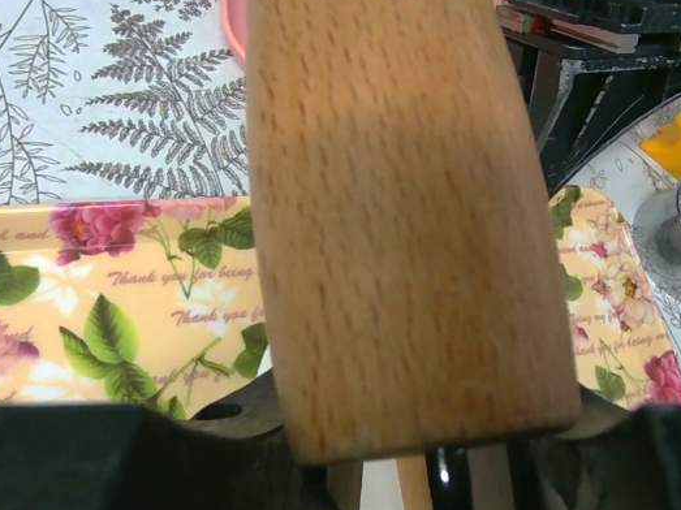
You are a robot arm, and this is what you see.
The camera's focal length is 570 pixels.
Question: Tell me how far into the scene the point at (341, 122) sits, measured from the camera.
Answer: That's 69 mm.

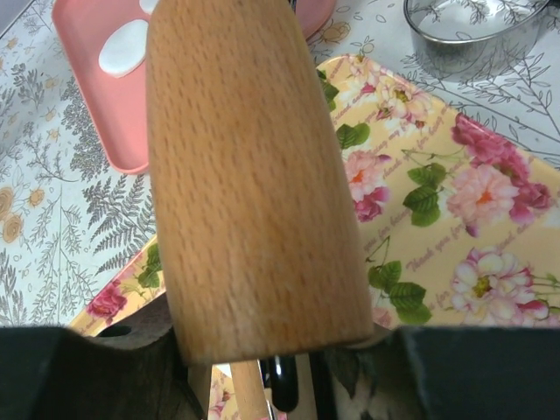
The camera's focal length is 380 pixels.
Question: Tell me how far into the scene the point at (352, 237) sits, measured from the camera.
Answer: That's 75 mm.

